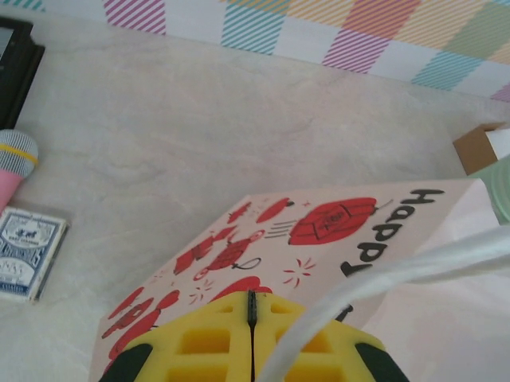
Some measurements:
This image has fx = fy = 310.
(1) Tell me how far the end effector's fingertips are from the pink microphone.
Solution: The pink microphone lies roughly 36.8 centimetres from the fingertips.
